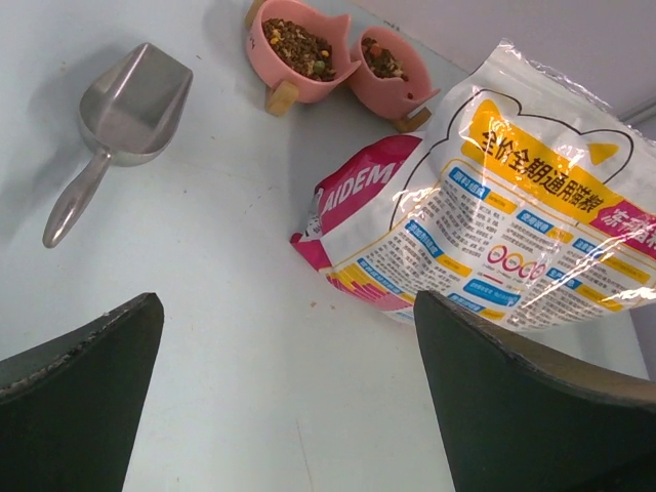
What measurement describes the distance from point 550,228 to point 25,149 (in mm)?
435

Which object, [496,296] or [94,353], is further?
[496,296]

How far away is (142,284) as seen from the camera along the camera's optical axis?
1.190ft

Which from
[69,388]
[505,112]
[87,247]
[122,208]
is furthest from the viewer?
[122,208]

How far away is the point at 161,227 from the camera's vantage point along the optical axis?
0.39 metres

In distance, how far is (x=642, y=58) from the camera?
850mm

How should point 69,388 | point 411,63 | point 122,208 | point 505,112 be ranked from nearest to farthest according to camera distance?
point 69,388
point 505,112
point 122,208
point 411,63

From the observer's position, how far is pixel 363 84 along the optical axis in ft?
1.92

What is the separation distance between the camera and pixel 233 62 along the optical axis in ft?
1.69

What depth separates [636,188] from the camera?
353 mm

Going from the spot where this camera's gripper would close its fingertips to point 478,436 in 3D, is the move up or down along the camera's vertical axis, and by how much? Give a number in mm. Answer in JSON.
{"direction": "down", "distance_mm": 24}

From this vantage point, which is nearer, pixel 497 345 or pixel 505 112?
pixel 497 345

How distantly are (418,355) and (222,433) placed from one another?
0.25 meters

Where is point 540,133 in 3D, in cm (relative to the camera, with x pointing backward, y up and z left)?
(-31.5, 7.7, -14.5)

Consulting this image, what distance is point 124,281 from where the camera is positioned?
0.35 m

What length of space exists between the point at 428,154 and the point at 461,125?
3.5 centimetres

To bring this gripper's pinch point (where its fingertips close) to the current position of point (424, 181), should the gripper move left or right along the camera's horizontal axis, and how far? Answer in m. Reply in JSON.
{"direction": "right", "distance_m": 0.087}

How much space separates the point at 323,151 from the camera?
0.55m

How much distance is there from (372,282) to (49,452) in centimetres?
34.1

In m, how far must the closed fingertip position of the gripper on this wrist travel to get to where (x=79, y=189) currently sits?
0.25

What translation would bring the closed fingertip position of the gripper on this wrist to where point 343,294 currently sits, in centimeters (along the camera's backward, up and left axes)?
(-33.5, -3.4, -3.0)

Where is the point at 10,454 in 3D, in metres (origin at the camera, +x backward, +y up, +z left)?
(-0.066, -0.033, 0.051)

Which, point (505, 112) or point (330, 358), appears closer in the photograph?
point (505, 112)

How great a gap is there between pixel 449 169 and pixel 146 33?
0.36 metres

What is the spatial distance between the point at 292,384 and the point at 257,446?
0.206ft

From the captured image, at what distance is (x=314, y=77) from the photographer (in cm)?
53.4

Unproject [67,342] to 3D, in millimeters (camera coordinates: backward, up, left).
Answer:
(-94, -22, 58)
